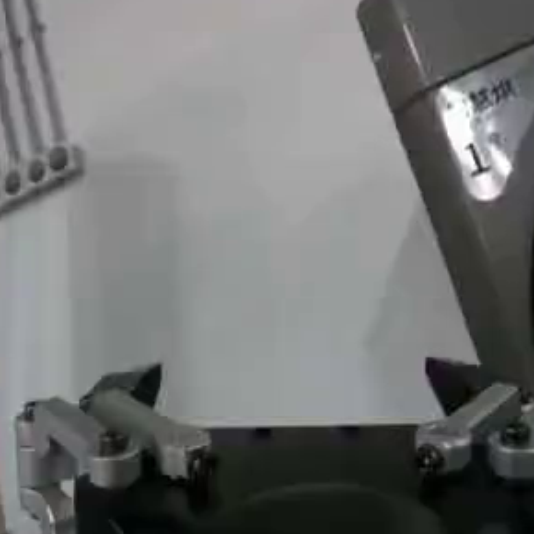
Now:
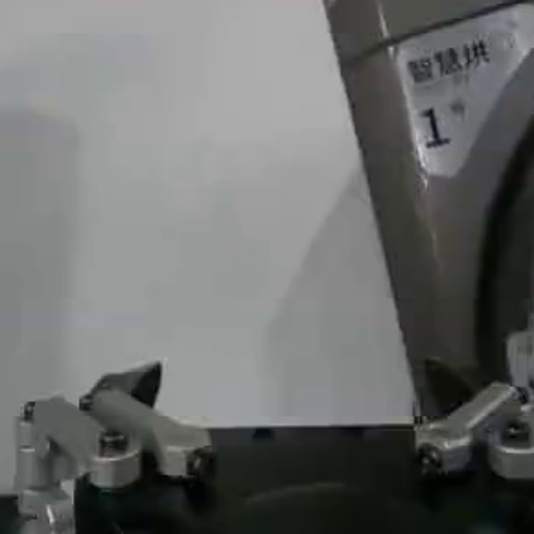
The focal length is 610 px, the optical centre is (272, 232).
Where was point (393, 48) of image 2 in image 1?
[432, 94]
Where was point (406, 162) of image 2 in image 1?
[455, 192]
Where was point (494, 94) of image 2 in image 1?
[525, 124]
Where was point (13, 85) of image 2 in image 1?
[116, 138]
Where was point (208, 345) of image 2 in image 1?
[315, 352]
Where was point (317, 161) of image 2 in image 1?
[395, 171]
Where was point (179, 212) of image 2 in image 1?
[274, 234]
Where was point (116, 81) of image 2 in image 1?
[204, 122]
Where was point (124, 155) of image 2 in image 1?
[219, 188]
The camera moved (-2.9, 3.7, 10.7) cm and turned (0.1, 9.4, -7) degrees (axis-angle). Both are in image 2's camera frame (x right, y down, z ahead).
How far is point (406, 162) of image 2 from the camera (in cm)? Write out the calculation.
Same point in image 1: (455, 192)
Lens distortion: small
Without the rotation = (455, 192) rotated by (-0.1, -9.4, 7) degrees = (354, 210)
Disparity in x = 354 - 406 = -52 px
Pixels from centre = 354 - 272 = 82 px
Depth = (focal length * move right - pixels from centre * move ahead) / disparity = (610 * (-2.9) - 82 * 10.7) / (-52) = (-1769 - 877.4) / (-52) = -2646.4 / (-52) = 50.9 cm
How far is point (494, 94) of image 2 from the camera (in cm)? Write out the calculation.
Same point in image 1: (525, 124)
Lens distortion: small
Without the rotation = (525, 124) rotated by (-0.1, -9.4, 7) degrees = (425, 155)
Disparity in x = 425 - 494 = -69 px
Pixels from centre = 425 - 272 = 153 px
Depth = (focal length * move right - pixels from centre * move ahead) / disparity = (610 * (-2.9) - 153 * 10.7) / (-69) = (-1769 - 1637.1) / (-69) = -3406.1 / (-69) = 49.4 cm
